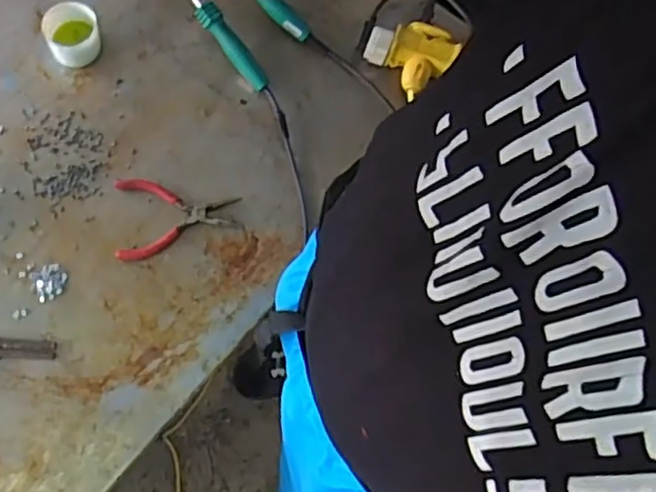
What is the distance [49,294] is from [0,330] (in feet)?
0.218

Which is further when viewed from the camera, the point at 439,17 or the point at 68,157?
the point at 439,17

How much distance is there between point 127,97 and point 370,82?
1.038ft

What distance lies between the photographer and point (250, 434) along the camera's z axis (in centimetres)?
147.0

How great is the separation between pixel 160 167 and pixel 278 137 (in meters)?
0.154

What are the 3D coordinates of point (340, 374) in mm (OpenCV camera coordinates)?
(5, 87, 478)

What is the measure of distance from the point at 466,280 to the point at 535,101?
8.7cm

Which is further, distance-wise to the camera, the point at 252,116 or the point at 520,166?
the point at 252,116

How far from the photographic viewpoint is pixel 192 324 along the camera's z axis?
2.518ft

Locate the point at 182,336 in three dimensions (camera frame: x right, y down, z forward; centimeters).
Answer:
(-16.7, 10.2, 76.3)

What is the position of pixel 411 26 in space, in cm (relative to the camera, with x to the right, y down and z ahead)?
(10.1, -27.8, 86.4)

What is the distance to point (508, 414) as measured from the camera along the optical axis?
317 millimetres

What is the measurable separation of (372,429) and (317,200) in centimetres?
41.9

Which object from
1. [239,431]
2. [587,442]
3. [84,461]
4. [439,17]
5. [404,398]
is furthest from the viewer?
[239,431]

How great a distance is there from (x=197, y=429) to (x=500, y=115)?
128.6cm

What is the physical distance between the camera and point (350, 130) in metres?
0.867

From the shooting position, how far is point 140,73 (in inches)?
33.31

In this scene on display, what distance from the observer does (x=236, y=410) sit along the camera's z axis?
1.469 metres

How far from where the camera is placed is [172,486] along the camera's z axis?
1431 mm

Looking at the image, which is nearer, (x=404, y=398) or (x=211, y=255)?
(x=404, y=398)

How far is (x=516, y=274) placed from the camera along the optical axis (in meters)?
0.311

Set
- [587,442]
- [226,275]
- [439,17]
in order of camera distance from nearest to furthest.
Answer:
[587,442] → [226,275] → [439,17]

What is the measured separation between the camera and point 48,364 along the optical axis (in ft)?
2.372
